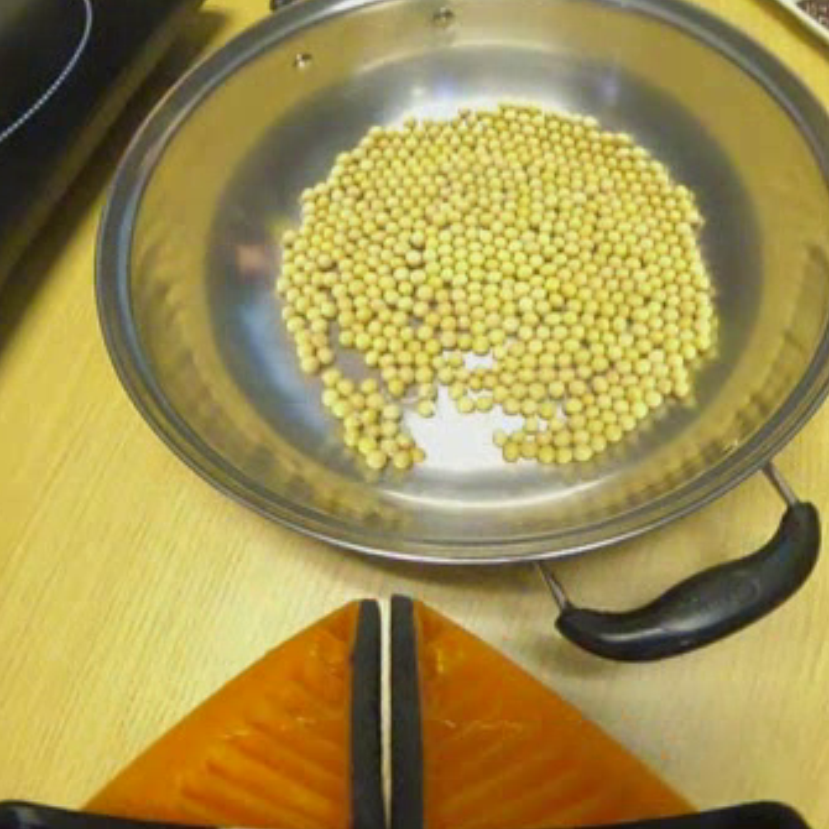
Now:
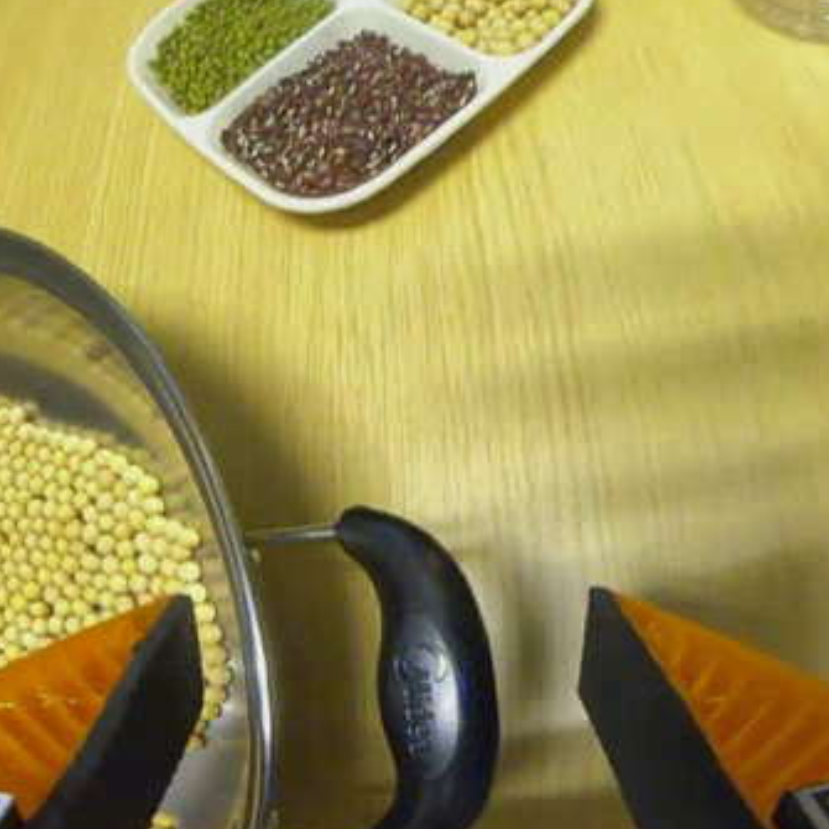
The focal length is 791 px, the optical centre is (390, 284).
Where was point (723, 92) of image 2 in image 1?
out of view
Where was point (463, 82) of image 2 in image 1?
out of view
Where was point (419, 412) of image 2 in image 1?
out of view
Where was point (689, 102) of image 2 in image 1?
out of view
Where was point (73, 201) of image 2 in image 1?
hidden
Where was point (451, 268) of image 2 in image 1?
out of view
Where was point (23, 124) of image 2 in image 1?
out of view
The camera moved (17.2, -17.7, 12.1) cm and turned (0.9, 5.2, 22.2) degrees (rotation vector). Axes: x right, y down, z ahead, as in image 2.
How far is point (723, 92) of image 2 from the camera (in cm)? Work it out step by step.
In image 1: out of view, so can't triangulate
Depth: about 24.6 cm
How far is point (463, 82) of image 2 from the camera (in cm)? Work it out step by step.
In image 1: out of view, so can't triangulate
Depth: about 26.1 cm
